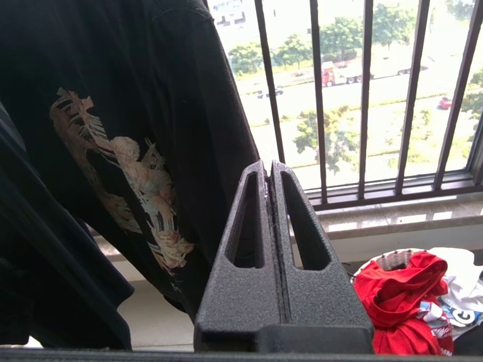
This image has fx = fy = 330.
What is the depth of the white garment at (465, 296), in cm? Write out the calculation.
Actual span ~ 20.9 cm
Edges: (455, 248), (472, 328)
Span in the image = sqrt((472 - 455)**2 + (328 - 248)**2) = 82 px
Distance from the camera = focal length * actual span / span in the image = 330 * 20.9 / 82 = 84.1 cm
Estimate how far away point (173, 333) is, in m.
1.298
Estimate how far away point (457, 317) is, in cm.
80.6
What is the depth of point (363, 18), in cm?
79.1
